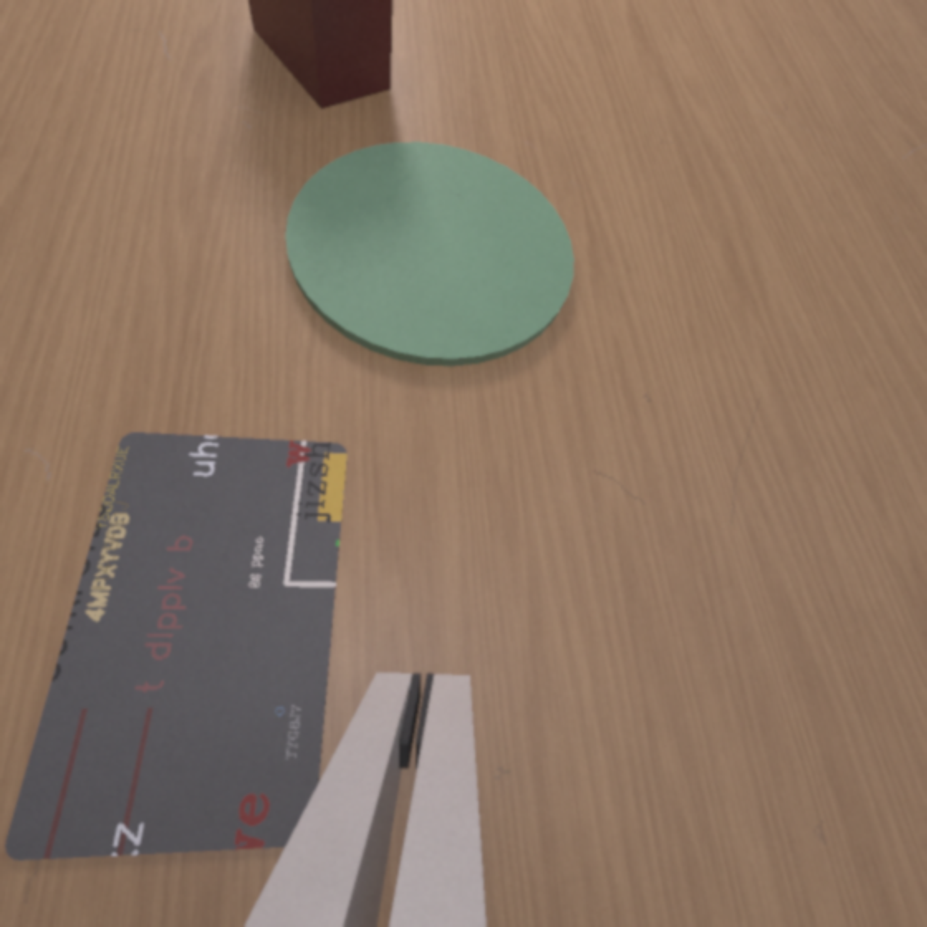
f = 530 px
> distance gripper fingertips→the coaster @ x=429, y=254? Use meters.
0.123 meters
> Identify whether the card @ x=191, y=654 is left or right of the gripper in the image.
Left
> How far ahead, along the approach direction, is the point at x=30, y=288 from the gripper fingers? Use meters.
0.048 meters
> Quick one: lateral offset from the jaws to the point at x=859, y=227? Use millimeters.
160 millimeters right
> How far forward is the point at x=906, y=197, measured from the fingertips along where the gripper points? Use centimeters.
14.6 centimeters
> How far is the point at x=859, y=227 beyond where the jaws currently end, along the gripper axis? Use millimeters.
128 millimeters
